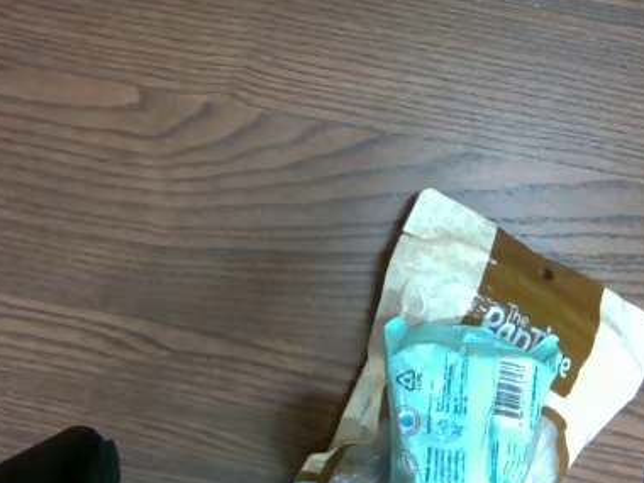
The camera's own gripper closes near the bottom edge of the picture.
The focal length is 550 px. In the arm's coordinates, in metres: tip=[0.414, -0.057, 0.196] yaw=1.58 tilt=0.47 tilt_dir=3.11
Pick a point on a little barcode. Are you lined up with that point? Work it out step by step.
Little barcode: pixel (514, 368)
Going straight down, the gripper lands at: (362, 334)
Gap right in the image: about 0.067 m
Gap up in the image: about -0.009 m
Image right, in the arm's axes = (cos(yaw), sin(yaw)) = (cos(1.58), sin(1.58)) = (-0.009, 1.000)
Image up, in the arm's axes = (-sin(yaw), cos(yaw)) = (-1.000, -0.009)
Move = gap right * image right + gap up * image up = 0.067 * (-0.009, 1.000) + (-0.009) * (-1.000, -0.009) = (0.008, 0.067) m
Goal = tip + move = (0.414, -0.057) + (0.008, 0.067) = (0.422, 0.010) m
Length of the move = sqrt(0.008^2 + 0.067^2) = 0.067 m
Lined up (within 0.02 m)? 0.067 >= 0.02, so no
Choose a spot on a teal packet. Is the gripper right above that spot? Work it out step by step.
Teal packet: pixel (468, 383)
Going straight down, the gripper lands at: (362, 334)
Gap right in the image: about 0.047 m
Gap up in the image: about -0.015 m
Image right, in the arm's axes = (cos(yaw), sin(yaw)) = (cos(1.58), sin(1.58)) = (-0.009, 1.000)
Image up, in the arm's axes = (-sin(yaw), cos(yaw)) = (-1.000, -0.009)
Move = gap right * image right + gap up * image up = 0.047 * (-0.009, 1.000) + (-0.015) * (-1.000, -0.009) = (0.015, 0.047) m
Goal = tip + move = (0.414, -0.057) + (0.015, 0.047) = (0.429, -0.010) m
Length of the move = sqrt(0.015^2 + 0.047^2) = 0.049 m
Lined up (within 0.02 m)? 0.049 >= 0.02, so no
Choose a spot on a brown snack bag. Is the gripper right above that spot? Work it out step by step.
Brown snack bag: pixel (465, 278)
Going straight down, the gripper lands at: (362, 334)
Gap right in the image: about 0.048 m
Gap up in the image: about 0.031 m
Image right, in the arm's axes = (cos(yaw), sin(yaw)) = (cos(1.58), sin(1.58)) = (-0.009, 1.000)
Image up, in the arm's axes = (-sin(yaw), cos(yaw)) = (-1.000, -0.009)
Move = gap right * image right + gap up * image up = 0.048 * (-0.009, 1.000) + 0.031 * (-1.000, -0.009) = (-0.031, 0.048) m
Goal = tip + move = (0.414, -0.057) + (-0.031, 0.048) = (0.383, -0.009) m
Length of the move = sqrt((-0.031)^2 + 0.048^2) = 0.057 m
Lined up (within 0.02 m)? 0.057 >= 0.02, so no
